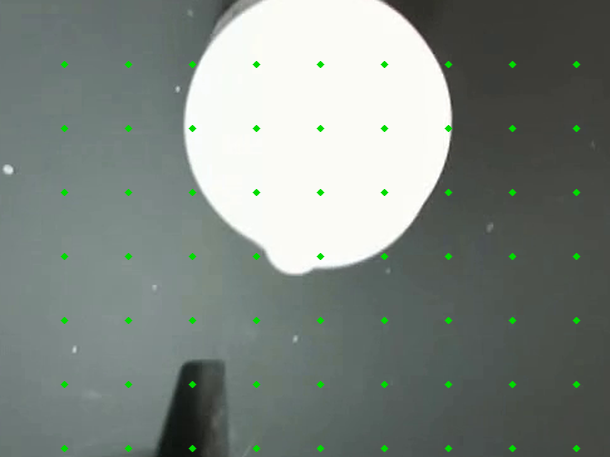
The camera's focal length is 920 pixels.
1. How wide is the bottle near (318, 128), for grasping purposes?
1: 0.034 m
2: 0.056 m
2
